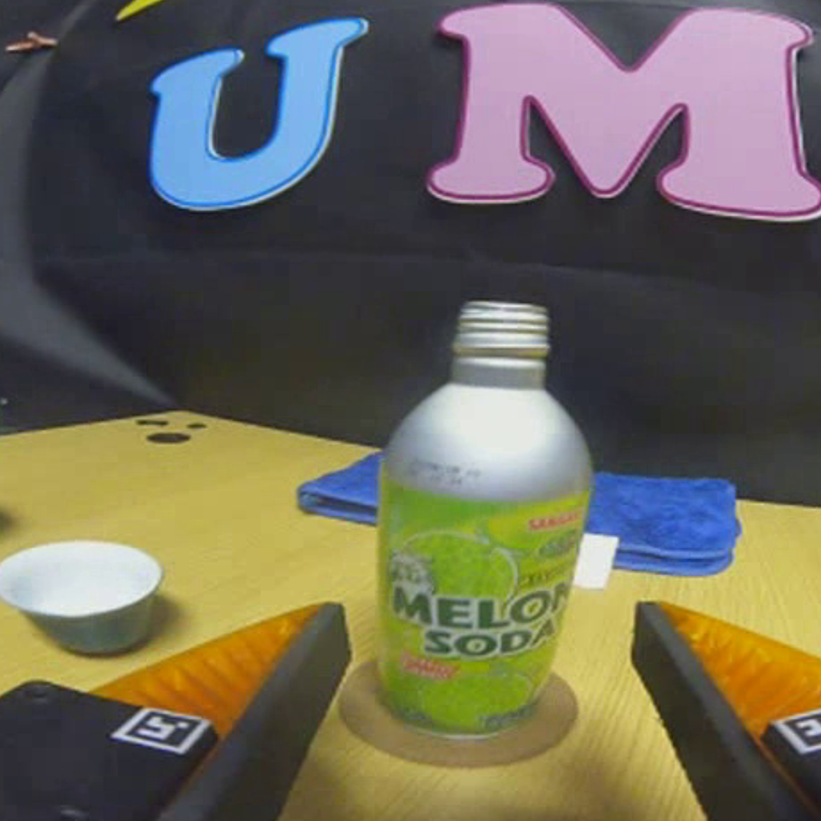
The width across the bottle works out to 2 inches.
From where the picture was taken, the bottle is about 6 inches away.
